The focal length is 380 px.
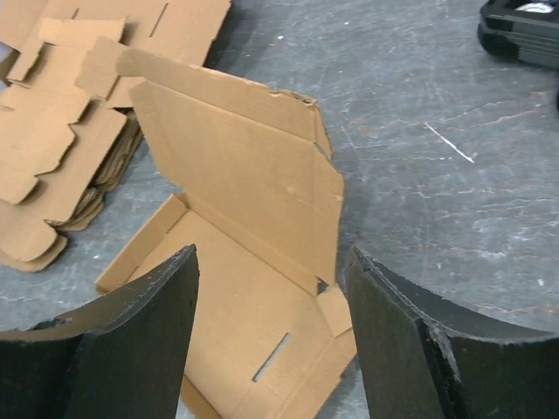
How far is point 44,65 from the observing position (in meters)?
0.657

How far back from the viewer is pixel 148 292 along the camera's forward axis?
0.095 metres

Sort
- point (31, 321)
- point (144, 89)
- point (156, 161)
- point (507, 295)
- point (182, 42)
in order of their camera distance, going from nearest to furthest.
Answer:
point (507, 295), point (144, 89), point (156, 161), point (31, 321), point (182, 42)

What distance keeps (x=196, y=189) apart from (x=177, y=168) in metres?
0.030

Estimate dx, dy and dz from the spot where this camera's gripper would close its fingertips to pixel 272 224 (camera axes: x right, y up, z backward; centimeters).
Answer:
(-0.3, 0.4, -17.4)

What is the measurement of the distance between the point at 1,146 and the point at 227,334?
52.1 centimetres

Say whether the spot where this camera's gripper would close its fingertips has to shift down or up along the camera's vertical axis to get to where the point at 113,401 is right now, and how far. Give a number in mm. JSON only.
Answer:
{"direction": "down", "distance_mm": 19}

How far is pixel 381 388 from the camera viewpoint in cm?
10.0

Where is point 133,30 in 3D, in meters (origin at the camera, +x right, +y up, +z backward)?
(-0.225, 0.276, -0.575)

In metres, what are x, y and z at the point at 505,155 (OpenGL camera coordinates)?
(0.209, 0.050, -0.349)

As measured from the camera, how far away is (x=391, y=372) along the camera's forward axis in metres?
0.091

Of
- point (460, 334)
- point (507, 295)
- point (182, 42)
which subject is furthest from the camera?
point (182, 42)

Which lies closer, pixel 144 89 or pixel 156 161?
pixel 144 89

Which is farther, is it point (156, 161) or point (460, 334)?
point (156, 161)

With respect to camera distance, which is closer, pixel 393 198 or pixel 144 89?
pixel 144 89

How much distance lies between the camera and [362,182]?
38.5 cm

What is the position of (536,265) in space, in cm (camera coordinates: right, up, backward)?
(20.1, -4.4, -29.5)

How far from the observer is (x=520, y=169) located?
338mm

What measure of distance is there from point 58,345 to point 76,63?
2.237ft

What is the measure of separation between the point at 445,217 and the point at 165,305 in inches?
11.71

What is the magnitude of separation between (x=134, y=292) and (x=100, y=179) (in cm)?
44.4

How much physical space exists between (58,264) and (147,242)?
14.8 cm

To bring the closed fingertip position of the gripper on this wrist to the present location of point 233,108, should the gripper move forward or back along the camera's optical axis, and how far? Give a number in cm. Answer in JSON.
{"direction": "forward", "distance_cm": 11.7}

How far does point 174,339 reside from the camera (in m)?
0.111

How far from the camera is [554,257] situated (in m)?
0.294

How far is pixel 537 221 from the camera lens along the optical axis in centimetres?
31.1

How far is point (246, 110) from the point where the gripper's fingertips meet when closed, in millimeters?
140
